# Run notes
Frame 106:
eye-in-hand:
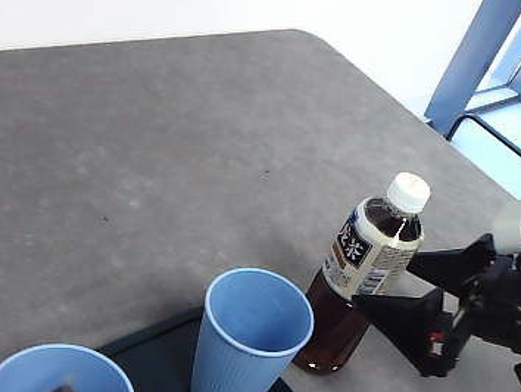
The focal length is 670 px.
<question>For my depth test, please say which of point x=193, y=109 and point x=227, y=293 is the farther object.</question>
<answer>point x=193, y=109</answer>
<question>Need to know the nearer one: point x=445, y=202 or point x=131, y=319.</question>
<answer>point x=131, y=319</answer>
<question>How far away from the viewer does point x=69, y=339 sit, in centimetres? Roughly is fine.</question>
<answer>57 centimetres</answer>
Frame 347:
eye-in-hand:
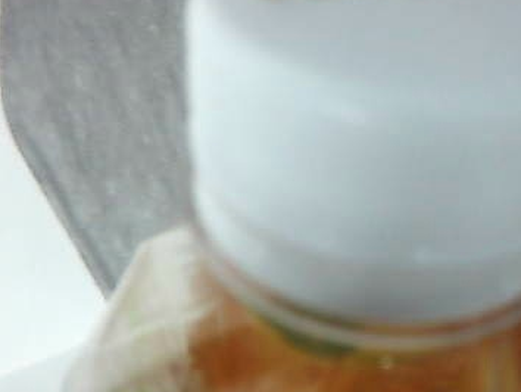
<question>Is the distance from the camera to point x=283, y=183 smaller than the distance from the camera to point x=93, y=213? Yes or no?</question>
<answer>yes</answer>
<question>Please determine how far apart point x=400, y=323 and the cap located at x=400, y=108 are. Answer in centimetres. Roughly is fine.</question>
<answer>8 centimetres</answer>
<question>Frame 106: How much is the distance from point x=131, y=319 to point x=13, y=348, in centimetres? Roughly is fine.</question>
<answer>10 centimetres</answer>
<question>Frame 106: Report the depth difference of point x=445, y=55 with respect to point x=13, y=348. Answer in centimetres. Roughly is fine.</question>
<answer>121 centimetres</answer>
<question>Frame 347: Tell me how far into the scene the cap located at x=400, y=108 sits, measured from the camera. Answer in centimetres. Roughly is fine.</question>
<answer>21 centimetres</answer>
